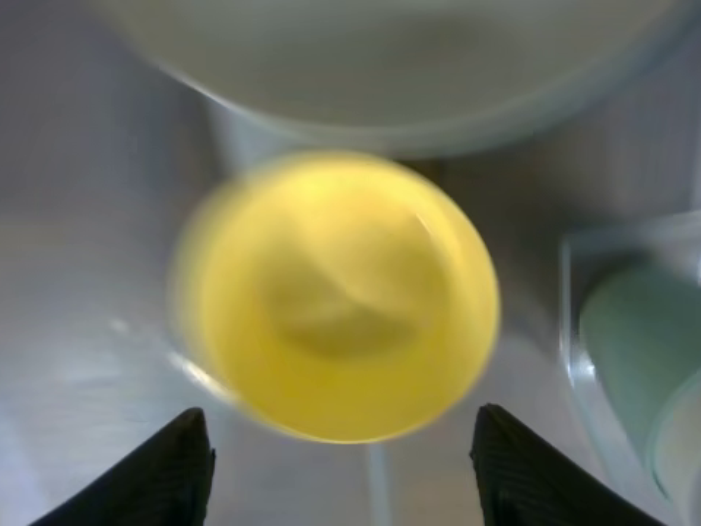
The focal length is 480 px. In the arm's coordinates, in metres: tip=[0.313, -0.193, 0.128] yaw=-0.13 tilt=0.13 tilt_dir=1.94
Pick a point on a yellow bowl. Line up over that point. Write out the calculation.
Yellow bowl: at (339, 292)
Going straight down, the gripper lands at: (362, 242)
Error right in the image ≈ -0.011 m
Error up in the image ≈ -0.026 m
Image right, in the arm's axes = (cos(yaw), sin(yaw)) = (cos(-0.13), sin(-0.13)) = (0.992, -0.130)
Image up, in the arm's axes = (-sin(yaw), cos(yaw)) = (0.130, 0.992)
Move = error right · image right + error up · image up = -0.011 · (0.992, -0.130) + (-0.026) · (0.130, 0.992) = (-0.014, -0.024) m
Goal = tip + move = (0.313, -0.193) + (-0.014, -0.024) = (0.299, -0.217) m
Distance to move = √((-0.014)² + (-0.024)²) = 0.028 m
Lined up before moving (within 0.02 m)? 0.028 ≥ 0.02, so no
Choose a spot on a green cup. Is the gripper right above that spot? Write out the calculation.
Green cup: at (697, 380)
Going straight down, the gripper lands at: (362, 242)
Error right in the image ≈ 0.097 m
Error up in the image ≈ -0.009 m
Image right, in the arm's axes = (cos(yaw), sin(yaw)) = (cos(-0.13), sin(-0.13)) = (0.992, -0.130)
Image up, in the arm's axes = (-sin(yaw), cos(yaw)) = (0.130, 0.992)
Move = error right · image right + error up · image up = 0.097 · (0.992, -0.130) + (-0.009) · (0.130, 0.992) = (0.095, -0.022) m
Goal = tip + move = (0.313, -0.193) + (0.095, -0.022) = (0.408, -0.215) m
Distance to move = √(0.095² + (-0.022)²) = 0.098 m
Lined up (within 0.02 m)? 0.098 ≥ 0.02, so no
